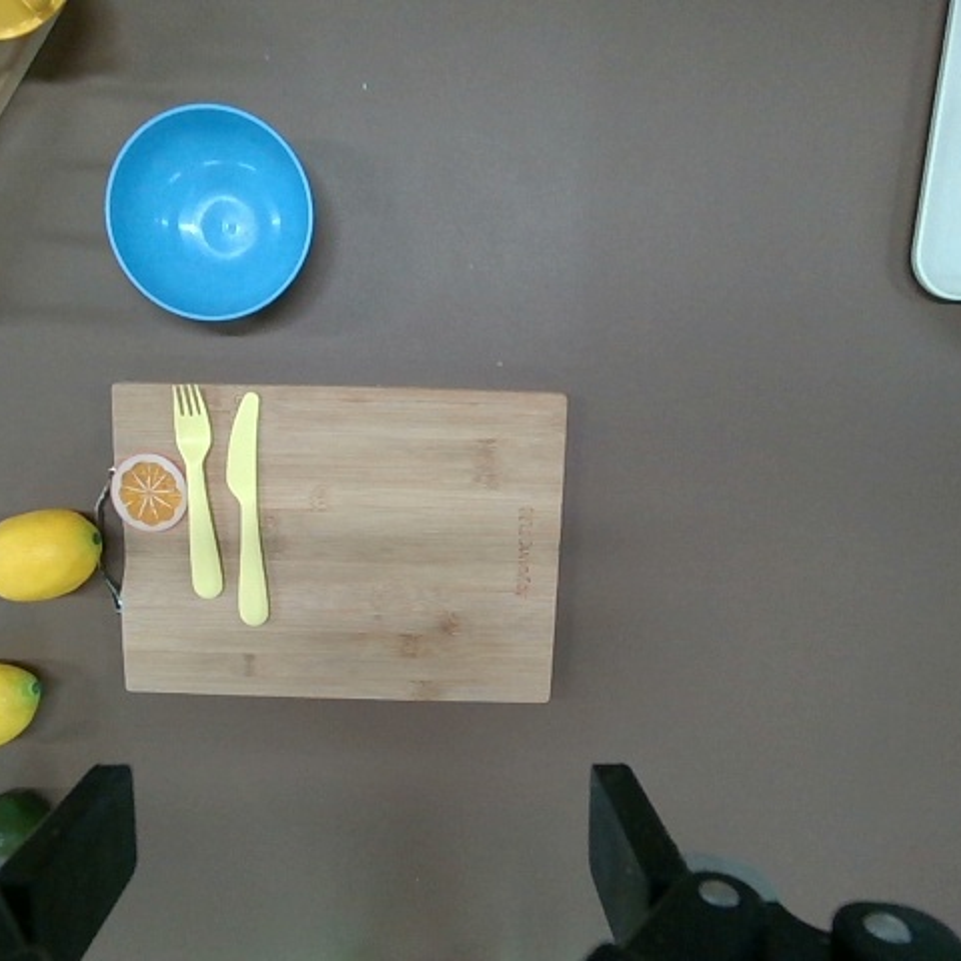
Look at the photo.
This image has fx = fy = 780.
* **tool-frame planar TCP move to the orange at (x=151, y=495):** left 0.18 m, up 0.02 m
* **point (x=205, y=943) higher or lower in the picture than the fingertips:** lower
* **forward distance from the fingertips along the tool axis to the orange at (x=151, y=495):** 0.40 m
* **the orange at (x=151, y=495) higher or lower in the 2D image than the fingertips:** higher
